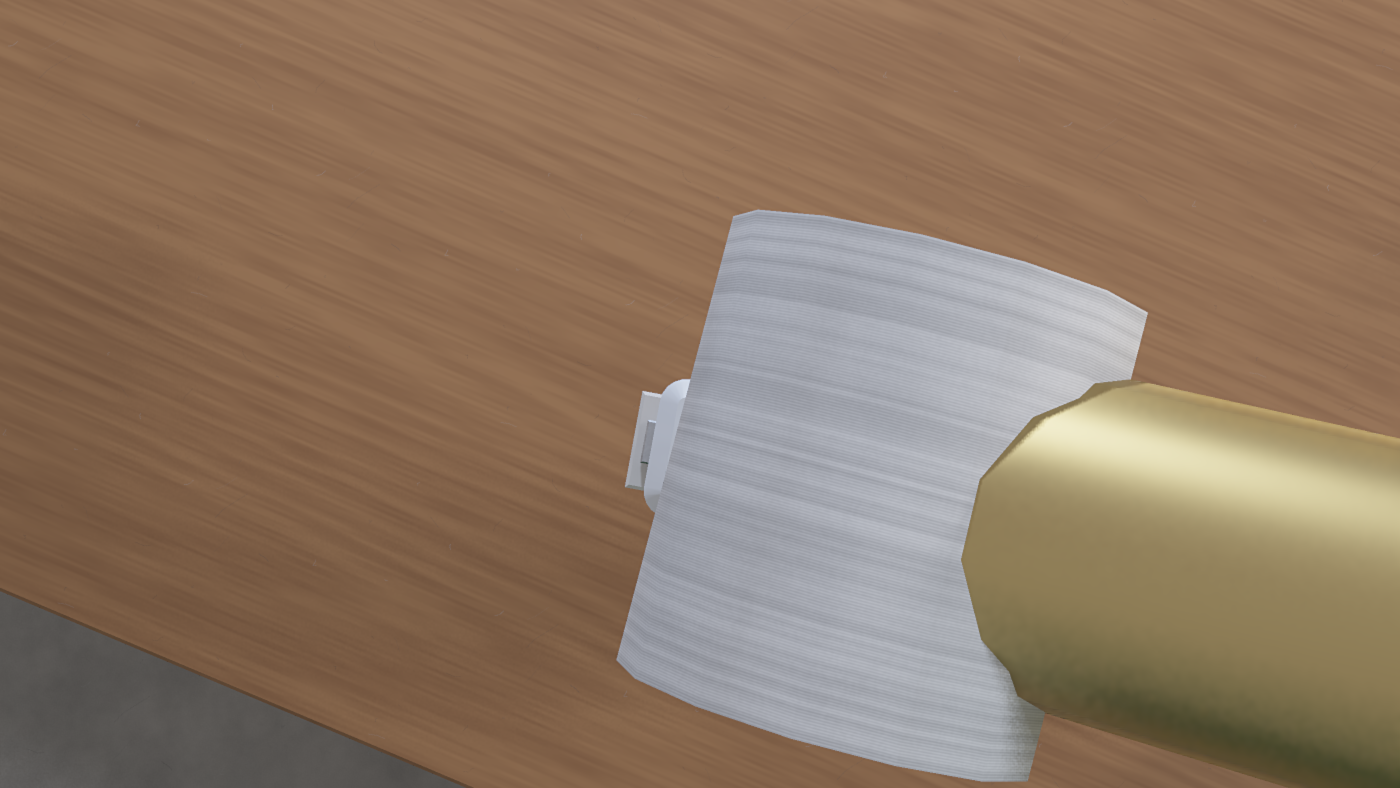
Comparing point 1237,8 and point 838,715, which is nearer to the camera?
point 838,715

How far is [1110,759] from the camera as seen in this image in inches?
32.59

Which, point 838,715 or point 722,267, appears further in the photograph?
point 722,267

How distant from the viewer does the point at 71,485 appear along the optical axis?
2.721 feet

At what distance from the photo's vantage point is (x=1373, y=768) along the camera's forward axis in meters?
0.27

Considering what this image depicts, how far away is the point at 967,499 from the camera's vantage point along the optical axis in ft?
0.96

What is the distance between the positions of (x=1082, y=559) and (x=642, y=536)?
553 millimetres

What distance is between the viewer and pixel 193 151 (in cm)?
83.4

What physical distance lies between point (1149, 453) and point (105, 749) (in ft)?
4.26

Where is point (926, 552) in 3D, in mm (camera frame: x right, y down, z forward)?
(38, 27, 292)

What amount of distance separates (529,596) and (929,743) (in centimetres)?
54.9

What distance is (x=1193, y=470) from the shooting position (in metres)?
0.28

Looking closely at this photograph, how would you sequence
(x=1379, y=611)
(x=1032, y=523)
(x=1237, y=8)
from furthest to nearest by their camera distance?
(x=1237, y=8) > (x=1032, y=523) > (x=1379, y=611)

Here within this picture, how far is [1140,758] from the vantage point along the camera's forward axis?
0.83 metres

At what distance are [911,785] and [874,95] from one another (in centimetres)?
33.0

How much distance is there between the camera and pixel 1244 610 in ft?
0.90

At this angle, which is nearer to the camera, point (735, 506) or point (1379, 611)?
point (1379, 611)

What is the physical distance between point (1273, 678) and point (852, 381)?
83 millimetres

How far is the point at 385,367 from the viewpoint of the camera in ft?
2.73

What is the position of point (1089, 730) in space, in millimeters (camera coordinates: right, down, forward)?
(185, 160, 828)

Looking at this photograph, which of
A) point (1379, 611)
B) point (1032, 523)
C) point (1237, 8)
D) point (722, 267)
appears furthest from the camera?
point (1237, 8)

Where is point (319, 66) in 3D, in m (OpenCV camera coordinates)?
(-0.183, -0.157, 0.835)

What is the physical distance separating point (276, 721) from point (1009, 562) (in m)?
1.23
